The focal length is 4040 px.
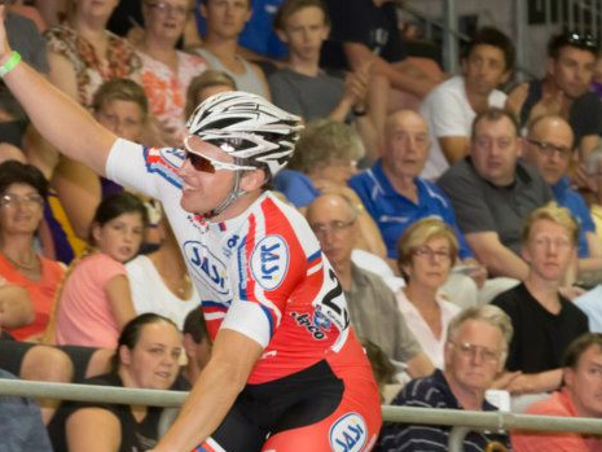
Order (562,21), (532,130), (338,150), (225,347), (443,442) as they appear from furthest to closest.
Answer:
(562,21) > (532,130) > (338,150) > (443,442) > (225,347)

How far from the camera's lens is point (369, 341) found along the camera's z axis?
17572 mm

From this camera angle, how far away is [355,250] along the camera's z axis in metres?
20.1

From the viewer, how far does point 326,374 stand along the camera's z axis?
40.7 feet

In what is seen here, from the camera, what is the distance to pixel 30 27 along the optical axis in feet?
67.0

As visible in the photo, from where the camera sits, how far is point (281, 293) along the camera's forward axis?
38.7ft

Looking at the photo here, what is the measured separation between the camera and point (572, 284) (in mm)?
21941

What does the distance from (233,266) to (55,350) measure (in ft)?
13.8

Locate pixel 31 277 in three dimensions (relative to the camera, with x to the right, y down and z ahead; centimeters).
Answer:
(-122, 23, 1830)

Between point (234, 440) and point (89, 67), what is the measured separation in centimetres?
853

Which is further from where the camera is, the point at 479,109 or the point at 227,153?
the point at 479,109

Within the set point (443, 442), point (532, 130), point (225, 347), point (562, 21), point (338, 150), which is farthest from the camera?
point (562, 21)

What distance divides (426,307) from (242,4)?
374 centimetres

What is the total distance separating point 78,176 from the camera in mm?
20028

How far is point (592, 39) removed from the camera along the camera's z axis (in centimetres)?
2610

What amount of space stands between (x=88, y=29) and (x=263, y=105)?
9.07 meters

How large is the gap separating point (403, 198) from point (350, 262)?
2.87 metres

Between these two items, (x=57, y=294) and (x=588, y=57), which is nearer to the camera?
(x=57, y=294)

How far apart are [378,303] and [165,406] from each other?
5.19 metres

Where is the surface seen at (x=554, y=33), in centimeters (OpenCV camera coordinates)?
(182, -138, 2893)

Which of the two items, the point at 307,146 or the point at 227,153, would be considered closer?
the point at 227,153

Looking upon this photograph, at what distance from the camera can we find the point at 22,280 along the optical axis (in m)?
18.1

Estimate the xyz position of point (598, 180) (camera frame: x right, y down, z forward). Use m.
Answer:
(1.80, -0.27, 24.46)
